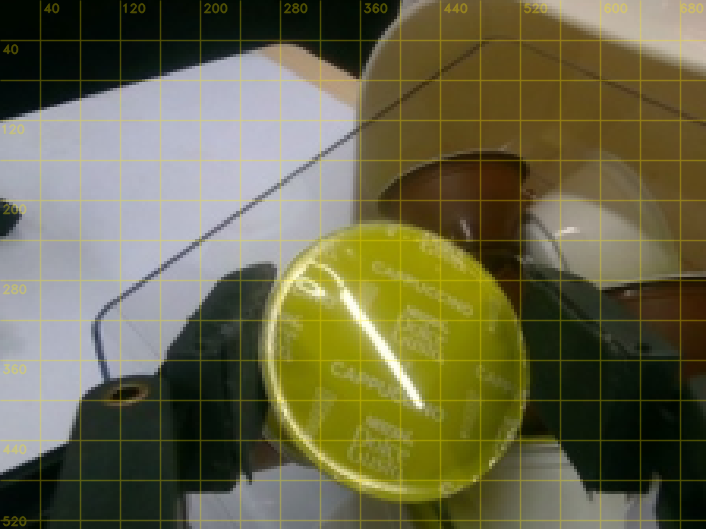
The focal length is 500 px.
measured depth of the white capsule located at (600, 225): 14.6 centimeters
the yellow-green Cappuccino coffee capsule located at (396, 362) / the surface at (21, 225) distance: 34.0 centimeters
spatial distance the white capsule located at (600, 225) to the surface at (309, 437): 11.0 centimeters
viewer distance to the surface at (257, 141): 42.7 centimeters
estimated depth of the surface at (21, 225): 33.3 centimeters
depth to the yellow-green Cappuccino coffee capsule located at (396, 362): 8.8 centimeters
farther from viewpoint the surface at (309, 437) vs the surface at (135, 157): the surface at (135, 157)
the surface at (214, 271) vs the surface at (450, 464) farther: the surface at (214, 271)
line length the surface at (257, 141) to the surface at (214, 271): 15.3 centimeters
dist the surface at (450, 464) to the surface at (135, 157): 38.4 centimeters
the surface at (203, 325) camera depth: 7.6 centimeters
